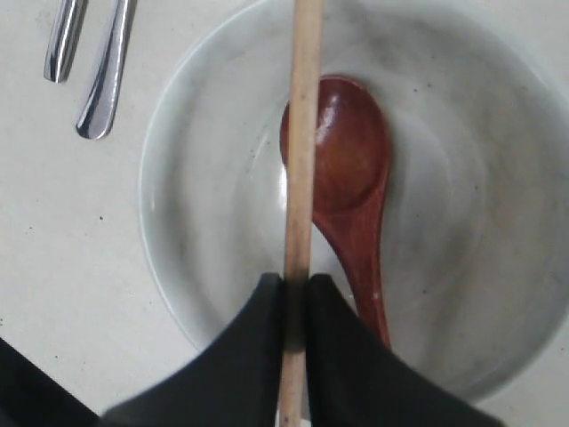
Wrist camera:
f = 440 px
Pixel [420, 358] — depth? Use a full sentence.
From the viewpoint of this photo, pixel [420, 358] is 5.5 in away.
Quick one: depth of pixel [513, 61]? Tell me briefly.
Pixel [513, 61] appears at a camera distance of 4.1 in.
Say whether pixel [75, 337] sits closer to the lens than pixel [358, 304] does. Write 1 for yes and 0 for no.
0
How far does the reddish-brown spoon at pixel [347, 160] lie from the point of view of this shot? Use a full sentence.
Seen from the camera, the reddish-brown spoon at pixel [347, 160] lies at a depth of 5.9 in.
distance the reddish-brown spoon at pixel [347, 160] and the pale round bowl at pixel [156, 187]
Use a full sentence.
The straight-line distance between the reddish-brown spoon at pixel [347, 160] and the pale round bowl at pixel [156, 187] is 2.5 in.
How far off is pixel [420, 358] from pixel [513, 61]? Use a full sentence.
The vector from pixel [513, 61] to pixel [420, 358] has a length of 3.6 in.
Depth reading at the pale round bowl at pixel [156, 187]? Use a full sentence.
Measured from the camera, the pale round bowl at pixel [156, 187] is 5.6 in away.
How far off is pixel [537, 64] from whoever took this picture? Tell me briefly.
Pixel [537, 64] is at a depth of 4.0 in.
